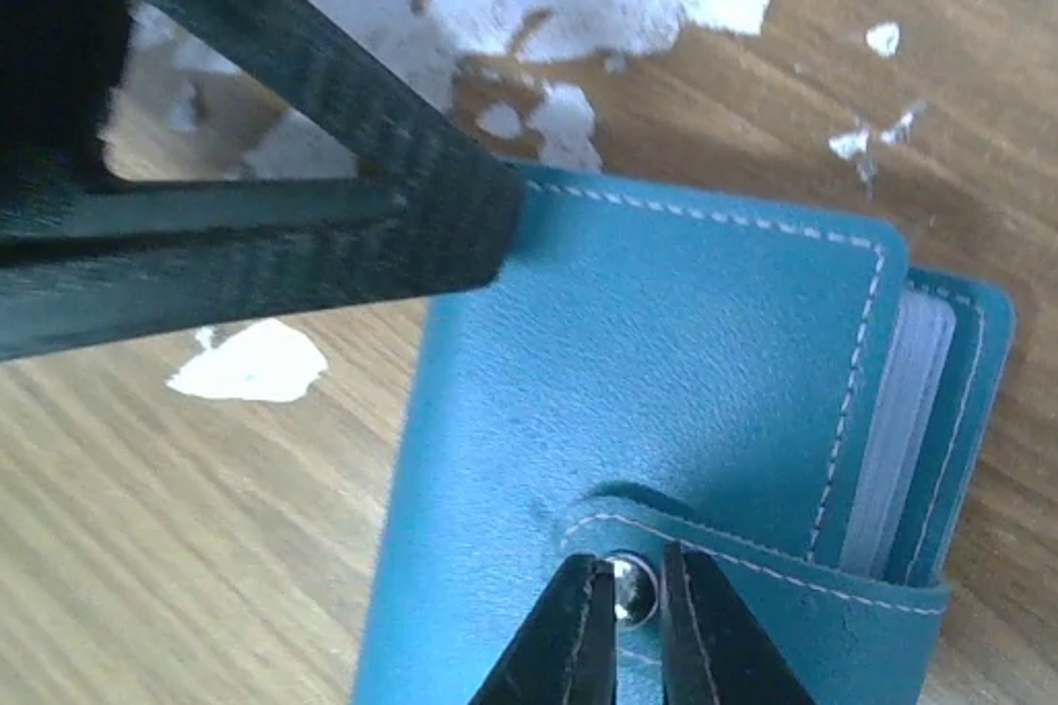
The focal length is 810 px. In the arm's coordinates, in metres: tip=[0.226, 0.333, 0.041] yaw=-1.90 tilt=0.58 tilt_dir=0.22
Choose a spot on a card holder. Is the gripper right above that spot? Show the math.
Card holder: pixel (660, 378)
Spot straight below the gripper: (641, 594)
Offset right in the image ≈ 0.000 m
Offset up in the image ≈ 0.025 m
Image right, in the arm's axes = (cos(yaw), sin(yaw)) = (cos(-1.90), sin(-1.90)) = (-0.323, -0.946)
Image up, in the arm's axes = (-sin(yaw), cos(yaw)) = (0.946, -0.323)
Move = offset right · image right + offset up · image up = 0.000 · (-0.323, -0.946) + 0.025 · (0.946, -0.323) = (0.024, -0.008) m
New position = tip + move = (0.226, 0.333) + (0.024, -0.008) = (0.250, 0.325) m
Length of the move = √(0.024² + (-0.008)²) = 0.025 m
Lined up (within 0.02 m)? 0.025 ≥ 0.02, so no
